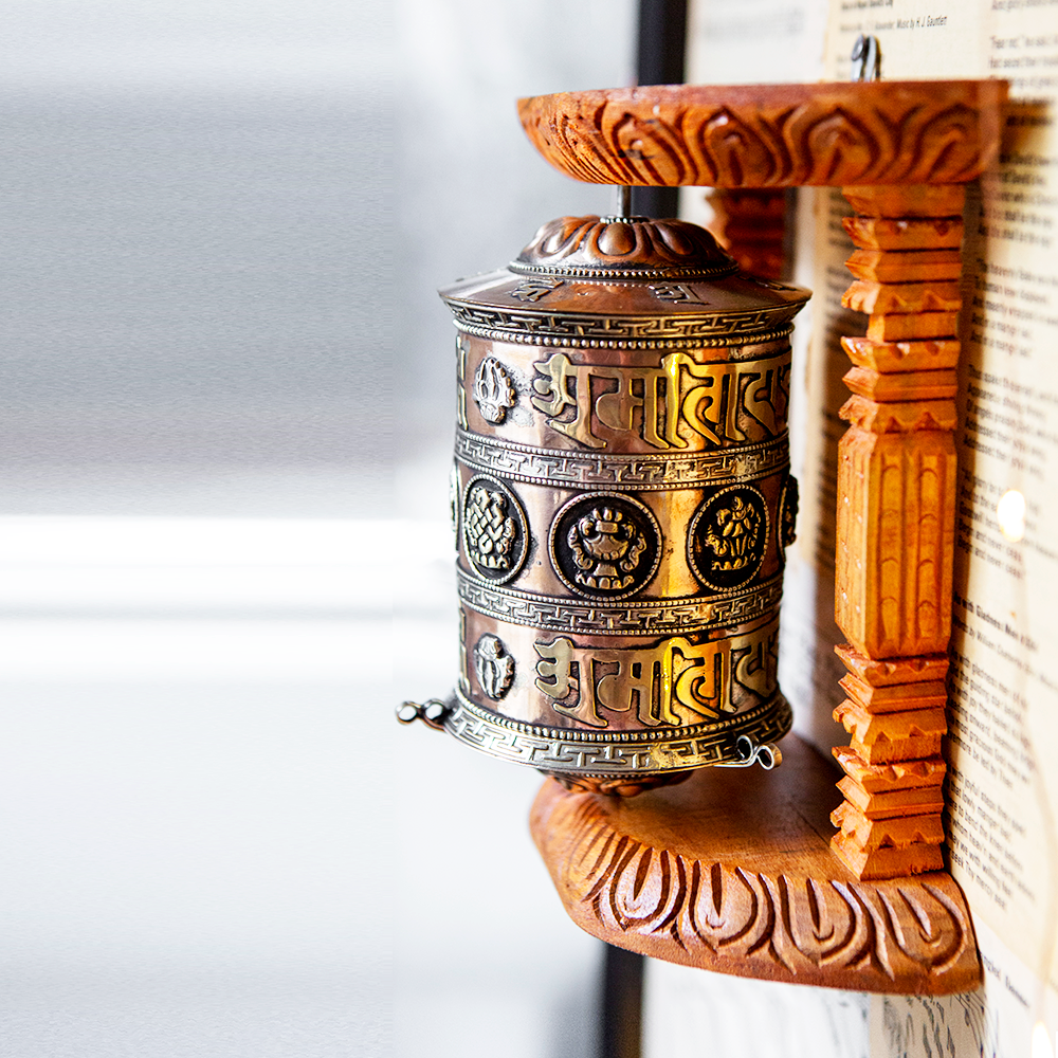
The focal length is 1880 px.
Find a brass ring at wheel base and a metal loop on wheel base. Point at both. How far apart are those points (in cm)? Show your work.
Brass ring at wheel base: at (616, 743), depth: about 41.7 cm
Metal loop on wheel base: at (754, 754), depth: about 42.3 cm
Difference in the image plane: about 3.2 cm
Depth difference = 42.3 - 41.7 = 0.6 cm
Straight-line distance = sqrt(difference in the image plane^2 + depth difference^2) = sqrt(3.2^2 + 0.6^2) = 3.3 cm
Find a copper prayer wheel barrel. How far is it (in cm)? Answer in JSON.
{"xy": [622, 505], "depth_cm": 40.5}
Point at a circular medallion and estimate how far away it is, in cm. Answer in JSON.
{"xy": [605, 545], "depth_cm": 40.6}
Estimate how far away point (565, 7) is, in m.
0.53
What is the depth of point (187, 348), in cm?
53.6
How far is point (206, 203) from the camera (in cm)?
52.7
